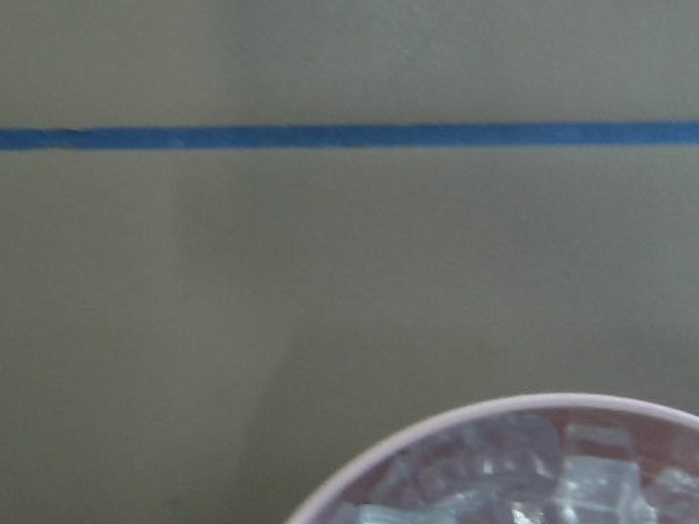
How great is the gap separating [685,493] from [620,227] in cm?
11.2

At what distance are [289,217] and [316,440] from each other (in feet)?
0.32

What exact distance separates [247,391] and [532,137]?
0.550 feet

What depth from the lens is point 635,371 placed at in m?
0.28

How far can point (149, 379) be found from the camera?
0.958 ft

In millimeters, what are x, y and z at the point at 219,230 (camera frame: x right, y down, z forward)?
(-58, -14, 294)

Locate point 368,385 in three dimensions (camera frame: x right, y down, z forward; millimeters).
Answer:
(8, 53, 287)

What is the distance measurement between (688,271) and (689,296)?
0.034 ft

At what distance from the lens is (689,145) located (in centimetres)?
28.4

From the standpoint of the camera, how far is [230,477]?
288 millimetres

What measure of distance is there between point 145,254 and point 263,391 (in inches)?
3.17

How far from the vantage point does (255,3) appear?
0.30 m

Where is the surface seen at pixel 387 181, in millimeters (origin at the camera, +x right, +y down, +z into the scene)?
(17, -36, 291)

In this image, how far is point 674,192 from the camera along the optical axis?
11.16 inches

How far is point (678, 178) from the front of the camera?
0.930 feet

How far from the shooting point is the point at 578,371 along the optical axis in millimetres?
282

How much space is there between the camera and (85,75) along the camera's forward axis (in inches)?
11.82
